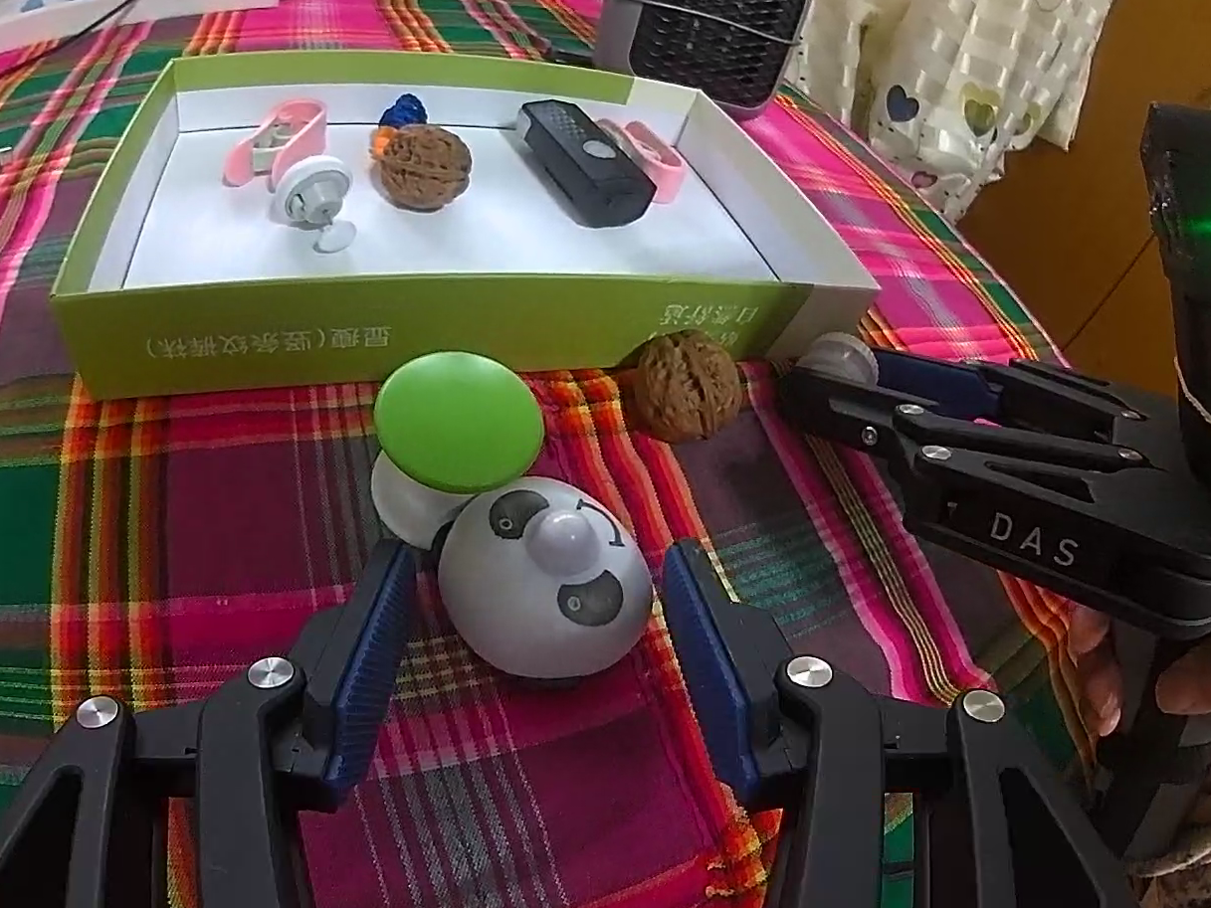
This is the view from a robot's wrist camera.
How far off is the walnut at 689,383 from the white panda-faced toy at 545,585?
70mm
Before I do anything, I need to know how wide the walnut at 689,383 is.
29mm
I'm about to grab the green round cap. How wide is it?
33mm
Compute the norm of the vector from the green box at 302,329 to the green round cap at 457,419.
44mm
